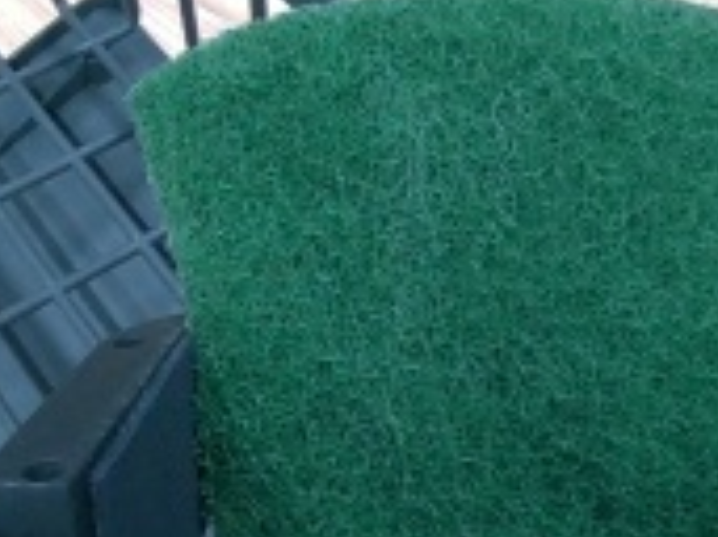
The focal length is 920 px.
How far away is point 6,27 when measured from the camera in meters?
0.285

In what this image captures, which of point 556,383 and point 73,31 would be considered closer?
point 556,383

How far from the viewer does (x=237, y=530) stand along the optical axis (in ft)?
0.274

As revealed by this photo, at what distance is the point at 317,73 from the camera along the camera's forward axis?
0.078 m

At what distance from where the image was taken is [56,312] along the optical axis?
0.662 feet

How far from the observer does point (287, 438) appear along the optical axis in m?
0.081

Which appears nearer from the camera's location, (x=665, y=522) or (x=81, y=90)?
(x=665, y=522)

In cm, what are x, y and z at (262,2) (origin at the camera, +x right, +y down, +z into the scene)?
(-1.6, -4.6, 16.3)

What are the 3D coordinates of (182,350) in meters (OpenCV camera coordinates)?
(-0.016, 0.008, 0.087)

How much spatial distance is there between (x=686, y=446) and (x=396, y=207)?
1.25 inches

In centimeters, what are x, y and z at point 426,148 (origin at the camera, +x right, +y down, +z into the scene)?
(0.6, -1.0, 7.6)

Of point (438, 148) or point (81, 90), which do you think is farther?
point (81, 90)

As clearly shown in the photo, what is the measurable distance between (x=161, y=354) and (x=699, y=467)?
4.9cm

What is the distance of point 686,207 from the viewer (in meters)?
0.074

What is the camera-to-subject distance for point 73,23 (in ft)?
0.732

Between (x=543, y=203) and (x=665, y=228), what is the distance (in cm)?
1.0

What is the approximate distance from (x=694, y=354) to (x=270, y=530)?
40 millimetres

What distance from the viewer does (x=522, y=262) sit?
2.96 inches

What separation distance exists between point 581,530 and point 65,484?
4.2 cm

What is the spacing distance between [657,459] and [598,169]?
0.081 ft

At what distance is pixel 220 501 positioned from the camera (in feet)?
0.279
